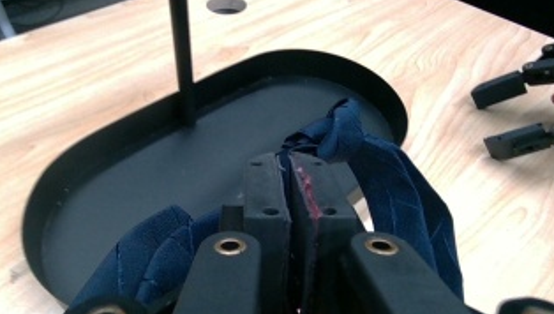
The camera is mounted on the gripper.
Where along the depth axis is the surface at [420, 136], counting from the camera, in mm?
338mm

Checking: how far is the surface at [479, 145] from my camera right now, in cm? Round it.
34cm

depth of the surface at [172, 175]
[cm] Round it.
28cm

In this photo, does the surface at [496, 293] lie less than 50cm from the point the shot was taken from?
yep

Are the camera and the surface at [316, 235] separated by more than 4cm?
yep

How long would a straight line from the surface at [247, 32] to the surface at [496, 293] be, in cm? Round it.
34cm

